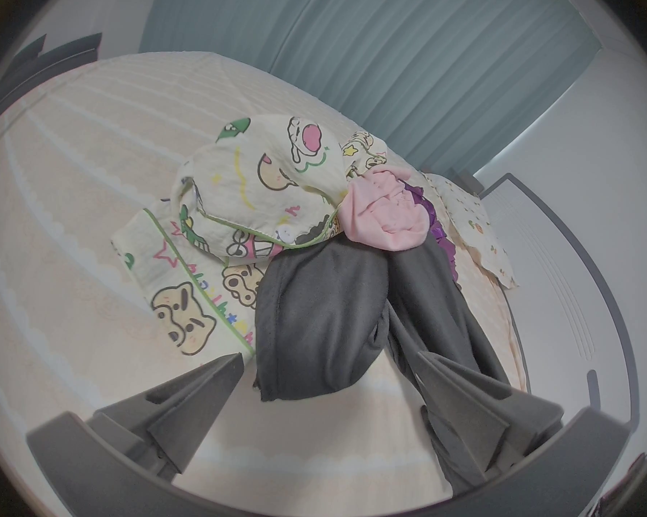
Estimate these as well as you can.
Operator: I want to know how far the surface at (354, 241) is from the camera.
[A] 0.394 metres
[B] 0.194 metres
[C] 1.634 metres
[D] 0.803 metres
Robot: B
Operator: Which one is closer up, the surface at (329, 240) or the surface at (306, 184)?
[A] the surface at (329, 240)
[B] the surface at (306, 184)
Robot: B
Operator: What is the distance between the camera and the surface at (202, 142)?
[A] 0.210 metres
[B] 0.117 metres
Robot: A
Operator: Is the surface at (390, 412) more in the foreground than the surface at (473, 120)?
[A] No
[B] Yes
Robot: B
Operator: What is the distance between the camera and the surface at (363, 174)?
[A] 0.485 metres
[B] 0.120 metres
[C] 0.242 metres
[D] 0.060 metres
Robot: C
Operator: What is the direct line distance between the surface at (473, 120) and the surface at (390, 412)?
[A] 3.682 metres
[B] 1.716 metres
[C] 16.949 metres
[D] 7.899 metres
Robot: B
